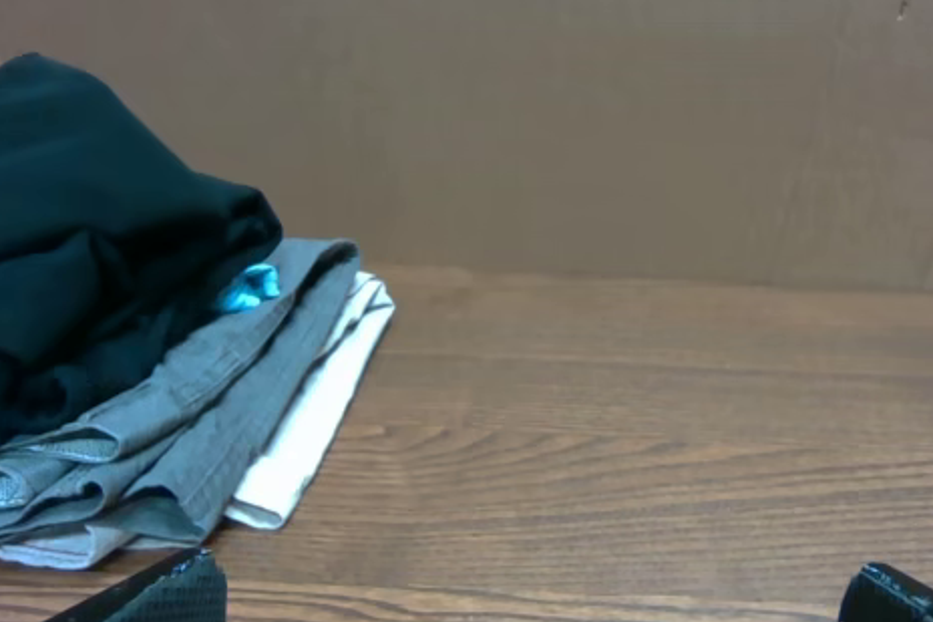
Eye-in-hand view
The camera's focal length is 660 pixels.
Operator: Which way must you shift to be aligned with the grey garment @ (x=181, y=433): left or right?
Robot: Left.
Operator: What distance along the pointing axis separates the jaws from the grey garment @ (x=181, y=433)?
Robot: 7.5 inches ahead.
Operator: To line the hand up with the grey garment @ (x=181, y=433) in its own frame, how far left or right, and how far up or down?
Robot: Move the gripper 6.7 inches to the left and 3.9 inches down.
